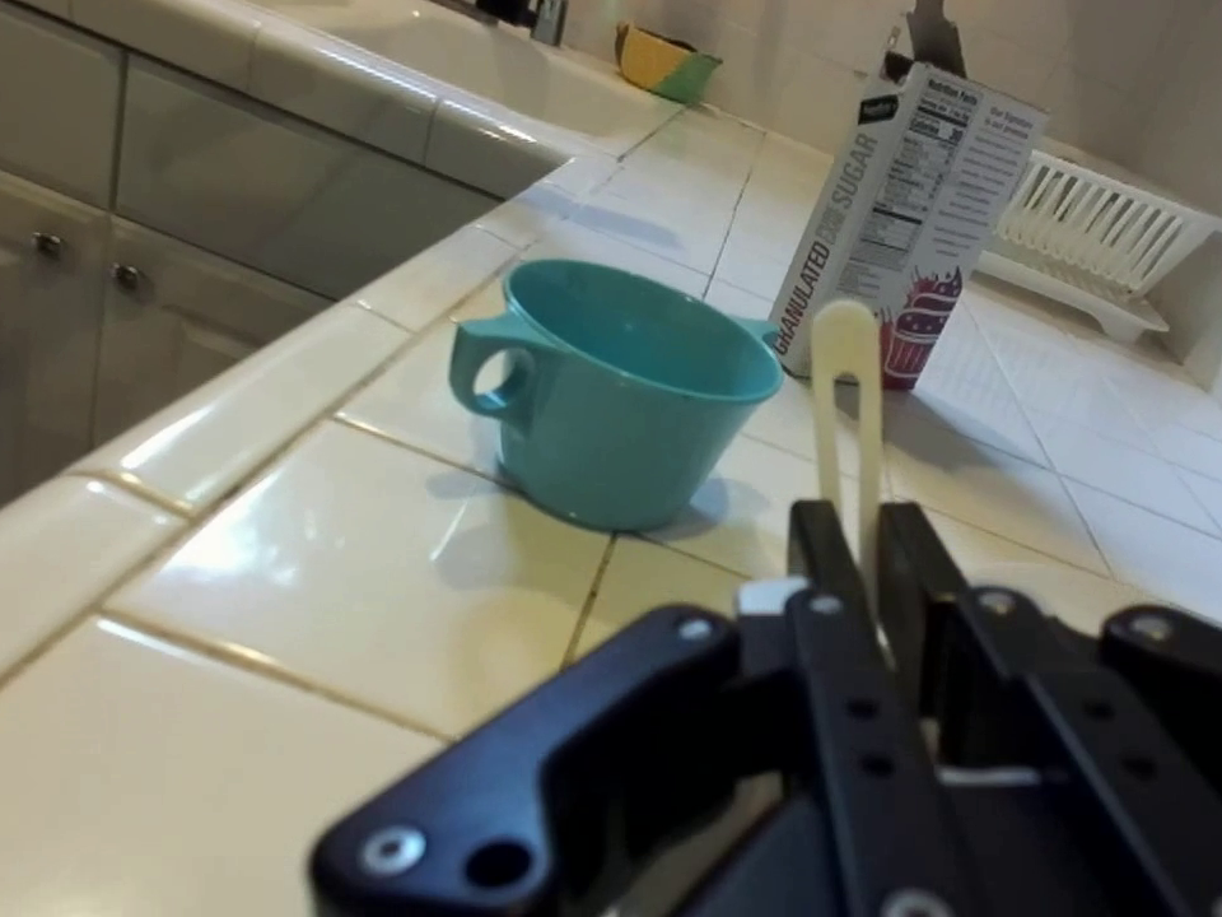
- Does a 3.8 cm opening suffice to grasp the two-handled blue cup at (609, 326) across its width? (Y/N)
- N
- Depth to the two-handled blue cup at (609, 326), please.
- 34.6 cm
